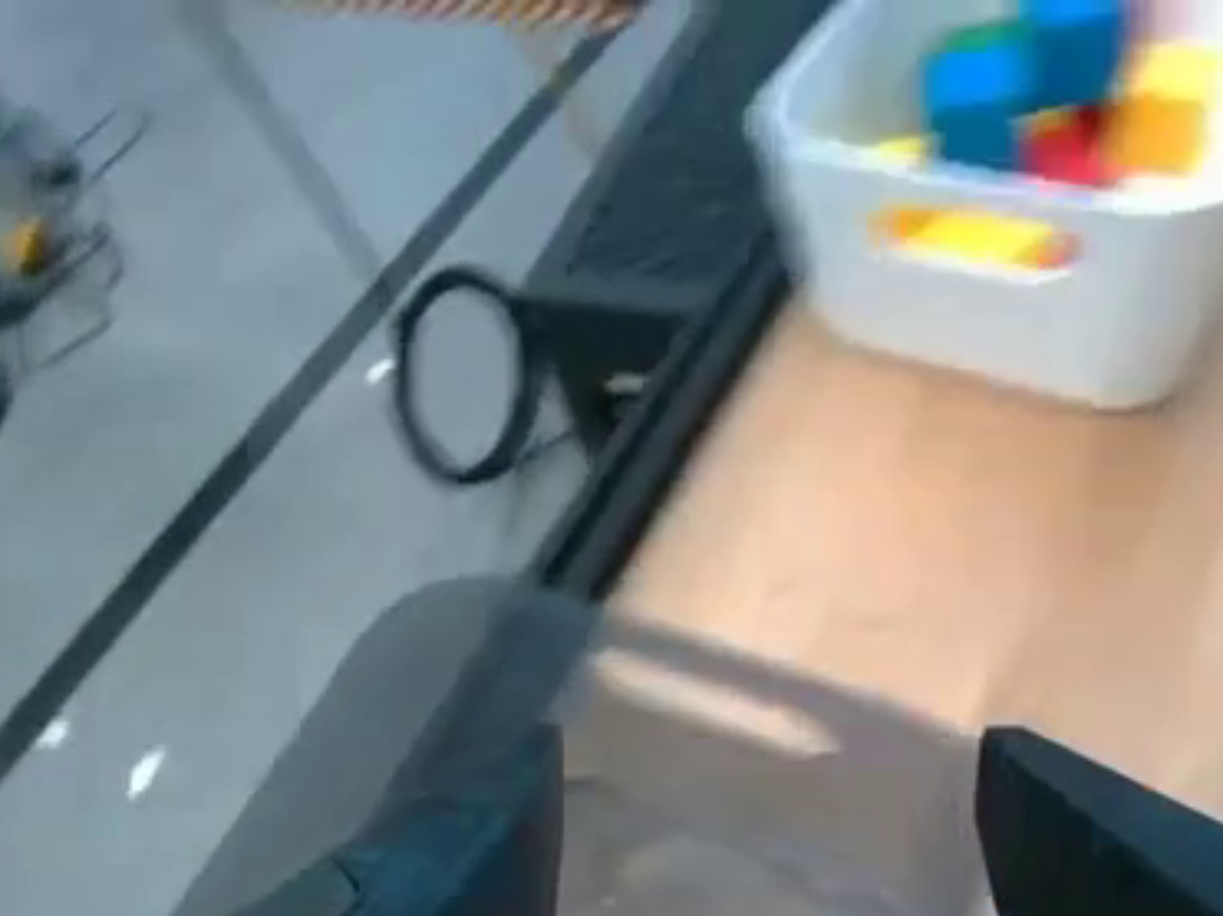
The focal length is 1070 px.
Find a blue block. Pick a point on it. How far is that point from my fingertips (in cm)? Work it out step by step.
Where the fingertips would meet: at (777, 791), depth ≈ 11.0 cm
Blue block: at (1076, 87), depth ≈ 35.0 cm
Forward = object depth − fingertip depth = 35.0 − 11.0 = 24.0 cm
Right of the fingertips ≈ 12.1 cm
Down from the fingertips ≈ -19.0 cm
Straight-line distance = √(forward² + right² + down²) = √(24.0² + 12.1² + (-19.0)²) = 32.9 cm
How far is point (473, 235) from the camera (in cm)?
192.1
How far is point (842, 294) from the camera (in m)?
0.343
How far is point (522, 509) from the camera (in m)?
1.503
